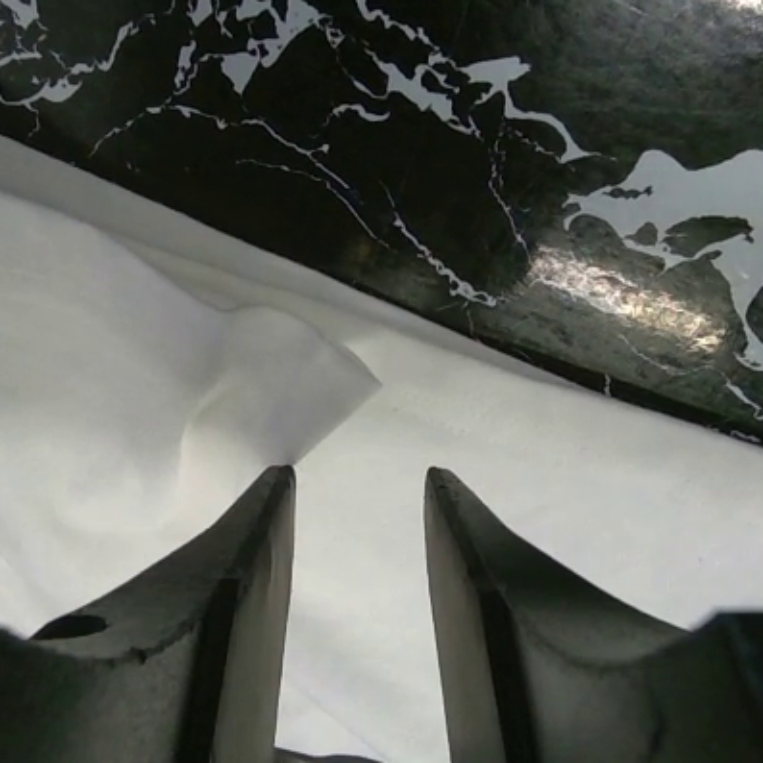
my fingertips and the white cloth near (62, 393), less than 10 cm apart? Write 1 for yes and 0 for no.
1
